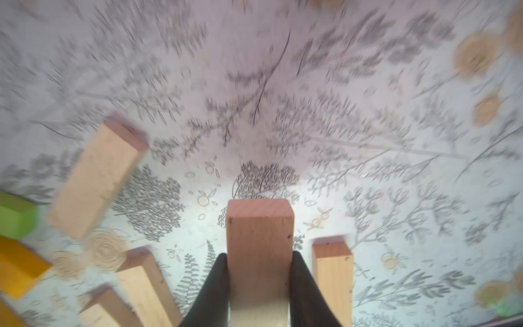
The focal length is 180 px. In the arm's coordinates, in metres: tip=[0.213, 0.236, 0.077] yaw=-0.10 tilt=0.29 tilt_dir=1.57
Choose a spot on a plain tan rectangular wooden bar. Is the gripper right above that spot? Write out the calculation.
Plain tan rectangular wooden bar: pixel (260, 226)
Spot straight below the gripper: (259, 265)
Gap right in the image ≈ 0.000 m
Gap up in the image ≈ 0.029 m
Image right, in the arm's axes = (cos(yaw), sin(yaw)) = (cos(-0.10), sin(-0.10)) = (0.995, -0.100)
Image up, in the arm's axes = (-sin(yaw), cos(yaw)) = (0.100, 0.995)
Move = gap right * image right + gap up * image up = 0.000 * (0.995, -0.100) + 0.029 * (0.100, 0.995) = (0.003, 0.029) m
Goal = tip + move = (0.213, 0.236) + (0.003, 0.029) = (0.216, 0.265) m
Length of the move = sqrt(0.003^2 + 0.029^2) = 0.029 m
Lined up (within 0.02 m)? 0.029 >= 0.02, so no
